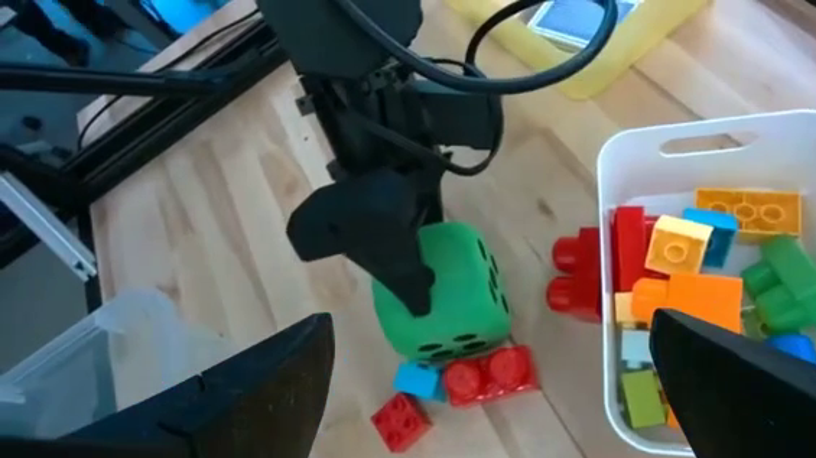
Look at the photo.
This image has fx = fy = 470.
Input: Would telling the robot to swing its gripper rightward in the camera frame send it toward it or away from it, with respect to the small blue block at column 416, row 379?
Output: Away from it
Input: Scrolling through this picture from its lower end, which of the small blue block at column 416, row 379 or the green die at column 439, row 307 do you come across first?
Output: The small blue block
